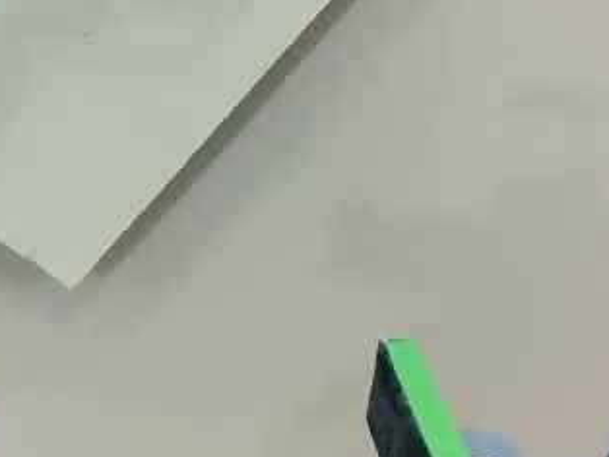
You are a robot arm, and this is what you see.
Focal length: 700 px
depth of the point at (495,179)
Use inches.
~16.1 in
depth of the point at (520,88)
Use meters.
~0.412 m
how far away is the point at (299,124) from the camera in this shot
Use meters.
~0.392 m
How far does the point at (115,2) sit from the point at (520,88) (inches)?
~9.7 in
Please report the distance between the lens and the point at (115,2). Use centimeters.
~30.4 cm
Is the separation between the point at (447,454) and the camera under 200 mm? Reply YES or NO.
YES
